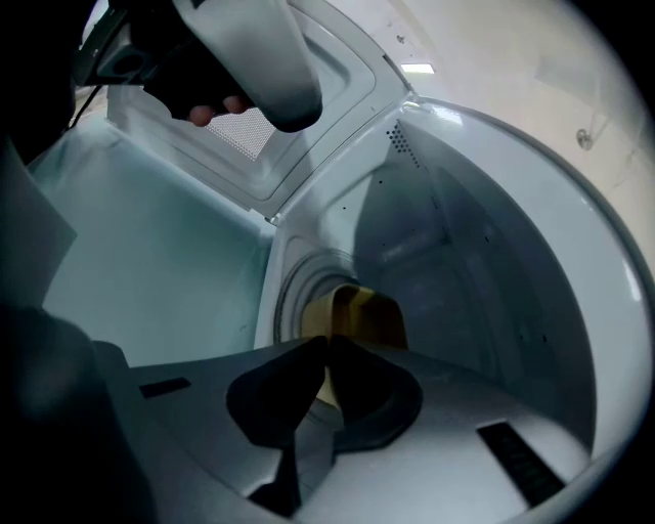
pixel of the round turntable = <289, 298>
